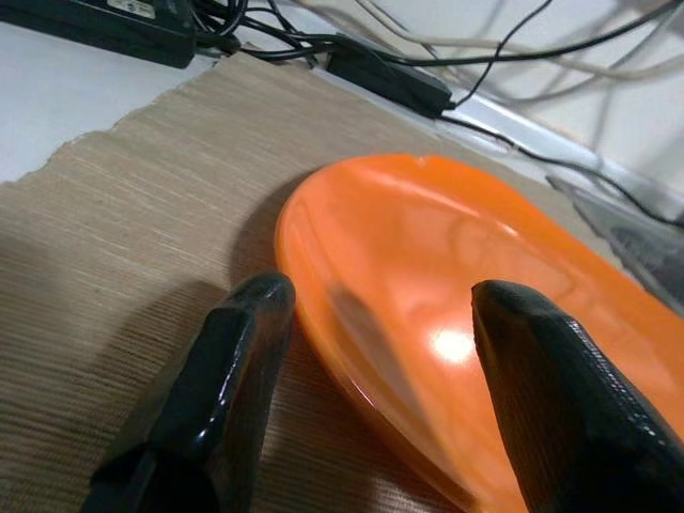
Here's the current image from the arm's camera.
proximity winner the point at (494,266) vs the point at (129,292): the point at (129,292)
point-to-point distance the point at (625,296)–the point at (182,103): 27 centimeters
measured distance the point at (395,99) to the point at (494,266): 28 centimeters
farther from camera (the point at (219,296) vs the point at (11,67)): the point at (11,67)
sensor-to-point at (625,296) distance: 25 centimeters
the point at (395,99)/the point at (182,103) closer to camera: the point at (182,103)
